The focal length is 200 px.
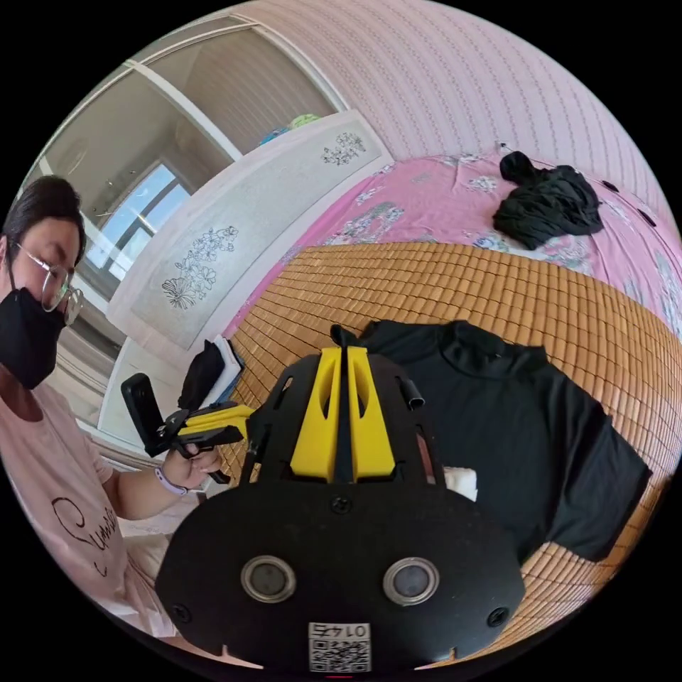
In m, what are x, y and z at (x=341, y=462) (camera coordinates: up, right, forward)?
(-0.189, 0.001, 0.299)

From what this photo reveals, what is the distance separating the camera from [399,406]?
0.08m

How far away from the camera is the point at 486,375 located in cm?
25.0

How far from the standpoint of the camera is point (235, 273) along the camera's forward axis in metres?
0.78

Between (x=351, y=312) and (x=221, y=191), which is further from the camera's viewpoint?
(x=221, y=191)

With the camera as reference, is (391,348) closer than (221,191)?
Yes

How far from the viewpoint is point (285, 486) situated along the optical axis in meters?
0.05

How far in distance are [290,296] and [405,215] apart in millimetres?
508

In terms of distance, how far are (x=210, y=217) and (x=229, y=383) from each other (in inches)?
27.63

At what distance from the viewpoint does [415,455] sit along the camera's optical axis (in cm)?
6.0

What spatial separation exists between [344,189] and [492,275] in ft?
3.42

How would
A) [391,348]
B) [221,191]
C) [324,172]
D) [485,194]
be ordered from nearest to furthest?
[391,348] < [485,194] < [221,191] < [324,172]

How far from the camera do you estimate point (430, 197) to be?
59.5cm

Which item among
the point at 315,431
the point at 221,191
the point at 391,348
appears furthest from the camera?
the point at 221,191

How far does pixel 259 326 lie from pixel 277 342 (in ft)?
0.53

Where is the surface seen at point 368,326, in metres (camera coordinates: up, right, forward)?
(0.045, 0.058, 0.413)

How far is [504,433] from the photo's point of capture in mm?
204

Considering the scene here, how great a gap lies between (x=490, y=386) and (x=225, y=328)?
0.96 metres

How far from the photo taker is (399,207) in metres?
0.66

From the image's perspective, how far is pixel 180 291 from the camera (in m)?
0.65

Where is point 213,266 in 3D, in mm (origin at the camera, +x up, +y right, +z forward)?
(344, -542, 707)

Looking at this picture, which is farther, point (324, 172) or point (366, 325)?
point (324, 172)

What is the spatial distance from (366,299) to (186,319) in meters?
0.76
